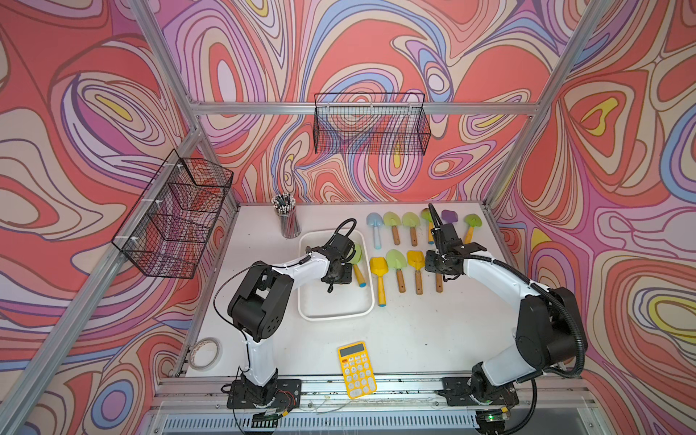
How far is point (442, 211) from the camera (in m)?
1.20
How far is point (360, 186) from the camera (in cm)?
120.3
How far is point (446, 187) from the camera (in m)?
1.22
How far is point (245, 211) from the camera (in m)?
1.24
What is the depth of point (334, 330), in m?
0.87
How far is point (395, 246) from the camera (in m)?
1.08
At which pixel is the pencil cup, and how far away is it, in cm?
(284, 204), 97.5 cm
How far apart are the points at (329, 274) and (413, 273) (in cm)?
40.2
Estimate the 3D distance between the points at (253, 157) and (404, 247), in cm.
71.2
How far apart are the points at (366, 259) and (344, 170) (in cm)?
41.2
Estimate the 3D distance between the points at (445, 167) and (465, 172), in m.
0.10
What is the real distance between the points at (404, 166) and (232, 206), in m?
0.80
